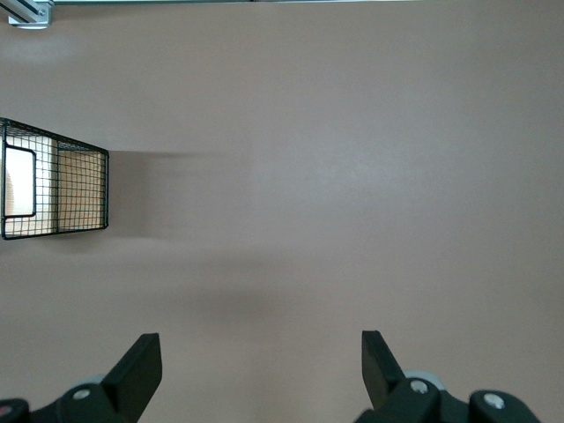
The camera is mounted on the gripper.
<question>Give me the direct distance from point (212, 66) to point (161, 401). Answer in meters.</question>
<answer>It's about 0.686 meters.</answer>
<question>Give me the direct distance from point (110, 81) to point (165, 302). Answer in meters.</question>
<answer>It's about 0.460 meters.</answer>
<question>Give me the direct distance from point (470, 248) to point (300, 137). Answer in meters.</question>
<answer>It's about 0.396 meters.</answer>
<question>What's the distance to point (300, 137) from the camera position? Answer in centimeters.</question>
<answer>Its depth is about 66.9 centimeters.</answer>
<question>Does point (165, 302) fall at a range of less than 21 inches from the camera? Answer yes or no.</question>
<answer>No.</answer>
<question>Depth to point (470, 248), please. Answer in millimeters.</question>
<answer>The depth is 661 millimeters.</answer>
